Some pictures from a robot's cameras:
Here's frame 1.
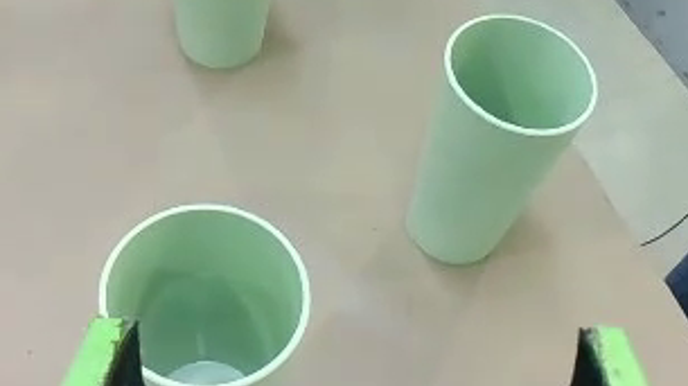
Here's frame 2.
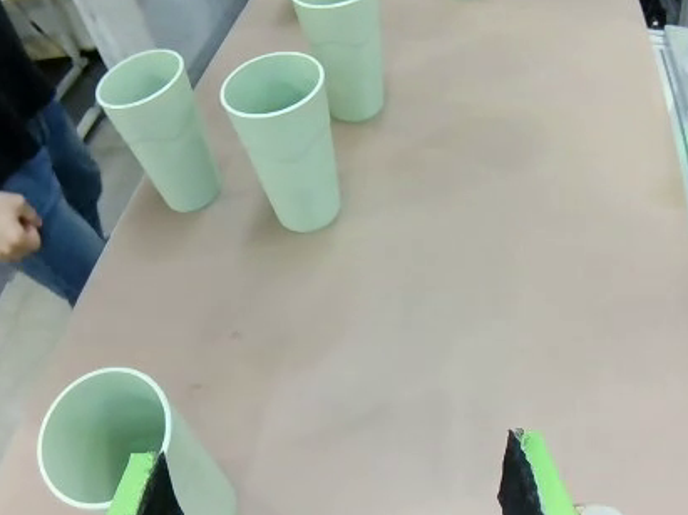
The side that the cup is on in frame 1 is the right.
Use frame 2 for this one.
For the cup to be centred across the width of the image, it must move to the right.
